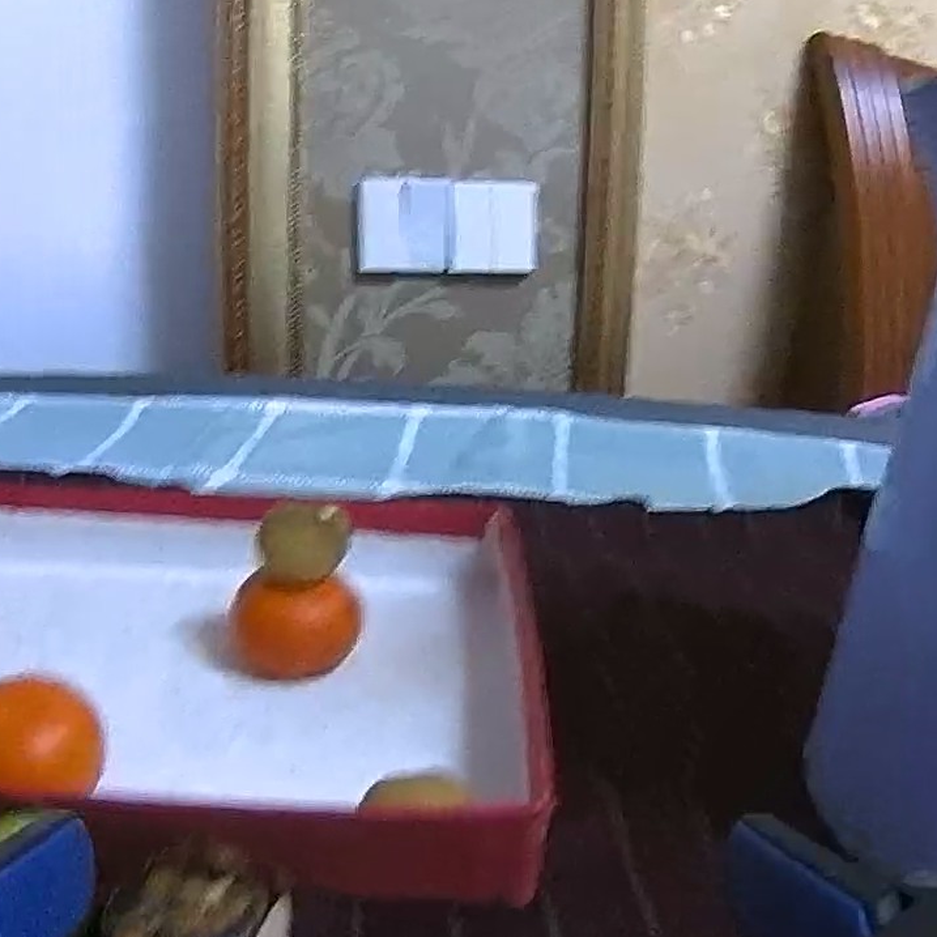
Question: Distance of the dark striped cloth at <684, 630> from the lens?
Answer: The dark striped cloth at <684, 630> sits about 14.5 inches away.

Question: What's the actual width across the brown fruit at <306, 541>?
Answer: Around 1.2 inches across.

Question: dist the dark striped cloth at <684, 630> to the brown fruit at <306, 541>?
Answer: About 6.1 inches apart.

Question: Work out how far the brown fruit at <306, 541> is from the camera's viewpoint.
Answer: Estimated at 12.2 inches.

